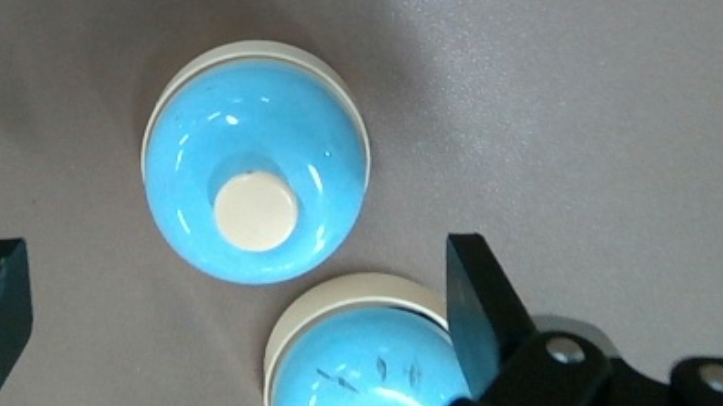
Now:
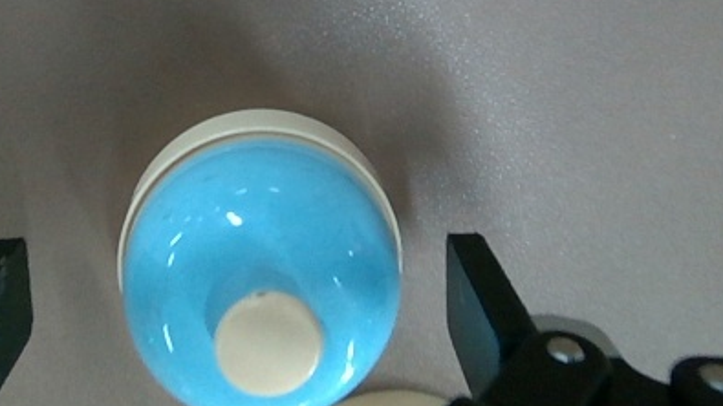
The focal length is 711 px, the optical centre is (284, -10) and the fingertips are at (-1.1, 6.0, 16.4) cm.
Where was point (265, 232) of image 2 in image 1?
[255, 129]
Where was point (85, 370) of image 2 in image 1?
[117, 254]
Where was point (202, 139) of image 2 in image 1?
[208, 62]
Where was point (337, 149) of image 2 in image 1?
[317, 70]
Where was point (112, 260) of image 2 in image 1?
[137, 158]
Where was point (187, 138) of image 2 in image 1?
[197, 61]
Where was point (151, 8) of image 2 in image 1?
out of view
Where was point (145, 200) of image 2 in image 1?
[163, 108]
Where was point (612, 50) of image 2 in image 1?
out of view
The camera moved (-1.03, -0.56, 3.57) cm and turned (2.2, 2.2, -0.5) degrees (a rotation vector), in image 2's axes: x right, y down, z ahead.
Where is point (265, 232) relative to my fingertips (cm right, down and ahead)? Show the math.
Match in image 1: (255, 129)
Lens distortion: small
Corrected for the turn = (255, 129) rotated by (-2.2, -2.2, 0.5) degrees = (226, 158)
Parallax in y = 158 − 232 = -74 px
Pixels from centre = 158 − (-10) = 168 px
Depth = (focal length × move down − pixels from centre × move ahead) / parallax = (711 × (-0.56) − 168 × 3.57) / (-74) = (-398.16 − 599.76) / (-74) = -997.92 / (-74) = 13.5 cm
Right of the camera = (x − centre x) × depth / focal length = (265 − 284) × 13.5 / 711 = -0.4 cm
Down from the camera = (y − centre y) × depth / focal length = (232 − (-10)) × 13.5 / 711 = 4.6 cm
Offset = (right, down, depth) − fingertips = (-0.4, 4.6, 13.5) − (-1.1, 6.0, 16.4) = (0.7, -1.4, -2.9) cm
Would the fingertips close on that exact spot? maybe
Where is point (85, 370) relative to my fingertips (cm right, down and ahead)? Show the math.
Match in image 1: (117, 254)
Lens distortion: small
Corrected for the turn = (117, 254) rotated by (-2.2, -2.2, 0.5) degrees = (83, 287)
Parallax in y = 287 − 370 = -83 px
Pixels from centre = 287 − (-10) = 297 px
Depth = (focal length × move down − pixels from centre × move ahead) / parallax = (711 × (-0.56) − 297 × 3.57) / (-83) = (-398.16 − 1060.29) / (-83) = -1458.45 / (-83) = 17.6 cm
Right of the camera = (x − centre x) × depth / focal length = (85 − 284) × 17.6 / 711 = -4.9 cm
Down from the camera = (y − centre y) × depth / focal length = (370 − (-10)) × 17.6 / 711 = 9.4 cm
Offset = (right, down, depth) − fingertips = (-4.9, 9.4, 17.6) − (-1.1, 6.0, 16.4) = (-3.8, 3.4, 1.2) cm
Would the fingertips close on that exact spot? no
